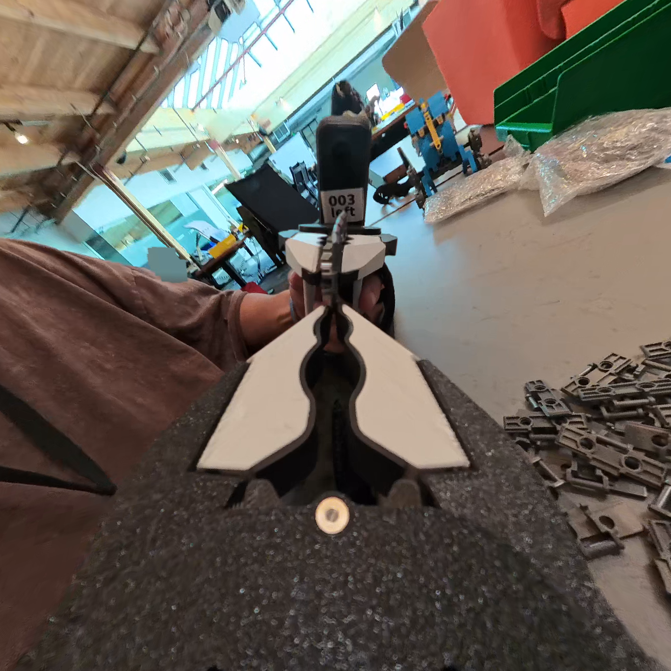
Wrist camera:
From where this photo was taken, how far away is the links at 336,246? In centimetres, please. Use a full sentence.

The camera sees the links at 336,246 at a depth of 13 cm.

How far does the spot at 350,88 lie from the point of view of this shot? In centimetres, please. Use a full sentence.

The depth of the spot at 350,88 is 158 cm.

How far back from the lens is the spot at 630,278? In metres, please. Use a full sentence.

The spot at 630,278 has a depth from the camera of 0.20 m.

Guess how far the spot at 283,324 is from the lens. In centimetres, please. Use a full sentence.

From where the picture was taken, the spot at 283,324 is about 43 cm away.

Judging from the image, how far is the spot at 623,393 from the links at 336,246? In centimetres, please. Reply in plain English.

Straight-line distance, the spot at 623,393 to the links at 336,246: 17 cm.

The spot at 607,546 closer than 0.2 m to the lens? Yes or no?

yes

